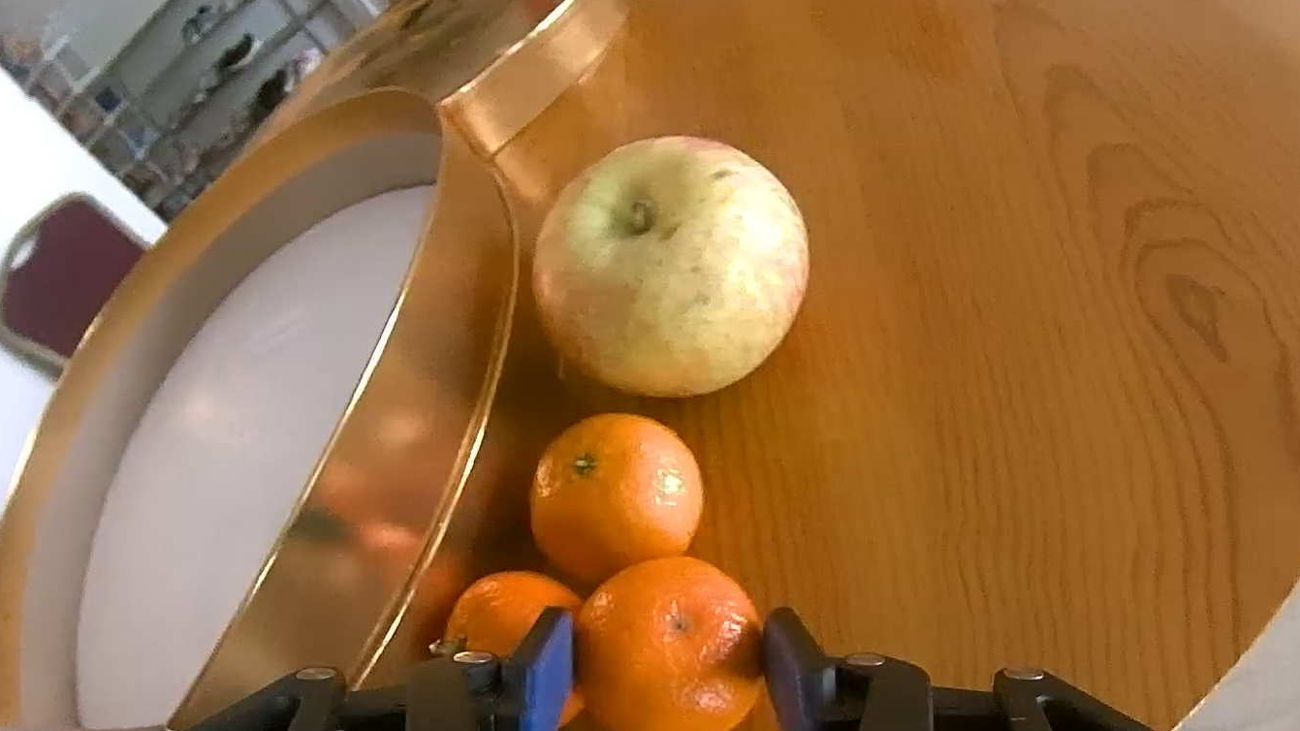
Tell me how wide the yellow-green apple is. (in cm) about 7.5cm
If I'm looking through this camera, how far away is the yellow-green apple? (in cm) about 17.2cm
